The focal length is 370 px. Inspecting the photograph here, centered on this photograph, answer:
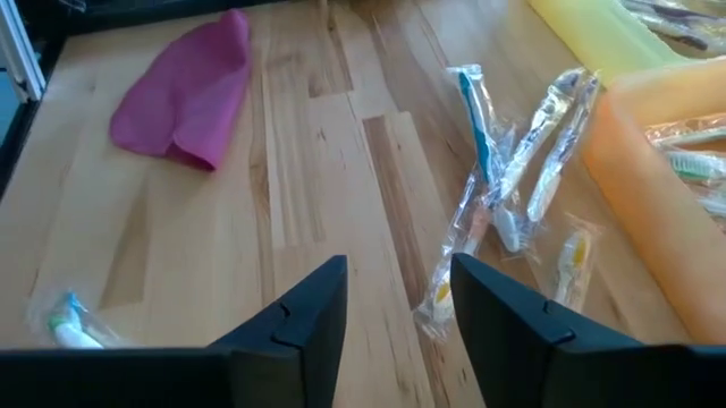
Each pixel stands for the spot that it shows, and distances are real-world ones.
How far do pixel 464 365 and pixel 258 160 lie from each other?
0.224 metres

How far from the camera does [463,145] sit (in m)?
0.311

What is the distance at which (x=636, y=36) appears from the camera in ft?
0.932

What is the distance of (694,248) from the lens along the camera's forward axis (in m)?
0.203

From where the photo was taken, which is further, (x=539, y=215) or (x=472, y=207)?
(x=472, y=207)

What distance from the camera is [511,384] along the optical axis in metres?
0.071

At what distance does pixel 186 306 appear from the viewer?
25.0 cm

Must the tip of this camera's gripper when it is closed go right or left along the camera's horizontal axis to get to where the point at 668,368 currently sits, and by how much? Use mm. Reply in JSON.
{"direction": "right", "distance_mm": 20}

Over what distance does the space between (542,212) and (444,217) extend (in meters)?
0.068

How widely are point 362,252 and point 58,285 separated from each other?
0.222 m

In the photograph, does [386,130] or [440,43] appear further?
[440,43]

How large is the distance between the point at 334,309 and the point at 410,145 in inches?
9.75

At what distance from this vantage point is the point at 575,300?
0.238 metres

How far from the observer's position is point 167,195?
0.300 m

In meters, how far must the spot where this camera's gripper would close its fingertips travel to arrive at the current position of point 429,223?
0.168

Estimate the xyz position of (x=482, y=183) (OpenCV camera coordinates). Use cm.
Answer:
(8.7, -1.6, 28.5)

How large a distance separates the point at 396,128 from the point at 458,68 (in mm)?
97

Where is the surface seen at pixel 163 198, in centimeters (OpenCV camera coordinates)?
(-16.9, -0.4, 29.9)

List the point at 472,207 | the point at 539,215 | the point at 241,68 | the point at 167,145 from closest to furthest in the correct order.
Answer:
the point at 539,215, the point at 472,207, the point at 167,145, the point at 241,68

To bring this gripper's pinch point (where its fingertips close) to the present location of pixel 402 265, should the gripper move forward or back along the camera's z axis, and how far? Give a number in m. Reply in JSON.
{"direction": "forward", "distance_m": 0.148}

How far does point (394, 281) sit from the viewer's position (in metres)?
0.252

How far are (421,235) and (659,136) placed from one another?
203 mm

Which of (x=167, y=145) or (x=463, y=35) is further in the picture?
(x=463, y=35)

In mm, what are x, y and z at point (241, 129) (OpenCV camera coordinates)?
(-118, -67, 335)

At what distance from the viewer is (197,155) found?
29.5 centimetres

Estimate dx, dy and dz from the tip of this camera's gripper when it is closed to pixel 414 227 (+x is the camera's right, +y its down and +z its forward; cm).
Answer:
(2.2, -0.1, 16.4)

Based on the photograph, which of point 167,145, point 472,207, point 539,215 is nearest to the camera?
point 539,215
